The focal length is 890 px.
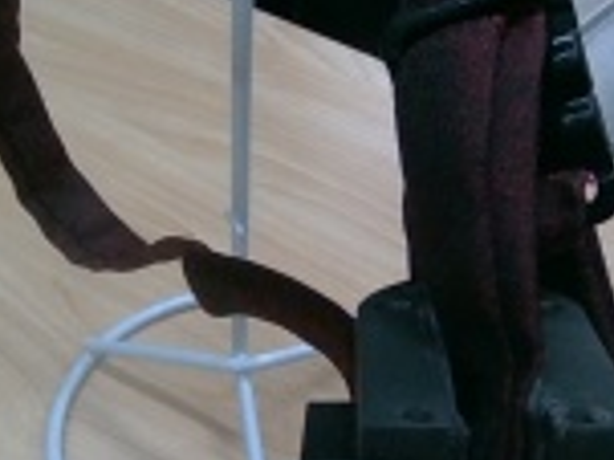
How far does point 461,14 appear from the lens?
3.37 inches

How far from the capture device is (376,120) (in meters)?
0.48

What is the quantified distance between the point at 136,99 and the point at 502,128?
16.44 inches

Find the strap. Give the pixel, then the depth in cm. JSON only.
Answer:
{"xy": [469, 193], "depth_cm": 8.5}

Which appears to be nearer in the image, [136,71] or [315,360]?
[315,360]

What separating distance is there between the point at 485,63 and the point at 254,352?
0.903 feet

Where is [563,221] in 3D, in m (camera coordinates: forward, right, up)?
(0.097, 0.029, 0.001)

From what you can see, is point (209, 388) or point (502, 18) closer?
point (502, 18)

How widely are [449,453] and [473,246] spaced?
0.02 metres

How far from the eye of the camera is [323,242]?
1.312ft

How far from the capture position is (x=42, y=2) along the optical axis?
22.15 inches

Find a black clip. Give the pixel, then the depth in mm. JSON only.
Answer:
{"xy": [567, 87], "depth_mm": 89}

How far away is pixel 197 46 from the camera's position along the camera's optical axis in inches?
20.86

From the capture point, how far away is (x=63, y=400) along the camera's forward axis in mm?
323

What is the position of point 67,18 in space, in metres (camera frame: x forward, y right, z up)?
(0.550, -0.139, 0.123)

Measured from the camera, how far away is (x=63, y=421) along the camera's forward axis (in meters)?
0.32

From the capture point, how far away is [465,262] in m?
0.09

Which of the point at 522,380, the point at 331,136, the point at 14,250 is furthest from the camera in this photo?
the point at 331,136

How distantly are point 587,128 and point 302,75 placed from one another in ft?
1.40
